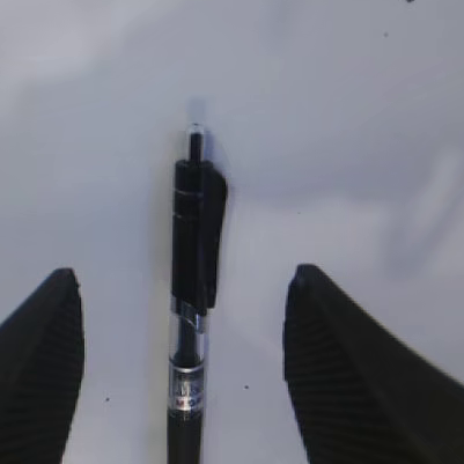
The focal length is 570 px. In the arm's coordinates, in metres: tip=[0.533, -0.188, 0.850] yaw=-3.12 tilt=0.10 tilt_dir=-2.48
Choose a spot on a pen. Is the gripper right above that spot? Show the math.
Pen: pixel (194, 244)
Going straight down, the gripper lands at: (163, 182)
Gap right in the image ≈ 0.009 m
Gap up in the image ≈ -0.016 m
Image right, in the arm's axes = (cos(yaw), sin(yaw)) = (cos(-3.12), sin(-3.12)) = (-1.000, -0.022)
Image up, in the arm's axes = (-sin(yaw), cos(yaw)) = (0.022, -1.000)
Move = gap right · image right + gap up · image up = 0.009 · (-1.000, -0.022) + (-0.016) · (0.022, -1.000) = (-0.009, 0.016) m
New position = tip + move = (0.533, -0.188) + (-0.009, 0.016) = (0.524, -0.172) m
Length of the move = √((-0.009)² + 0.016²) = 0.018 m
Lined up (within 0.02 m)? 0.018 < 0.02, so yes
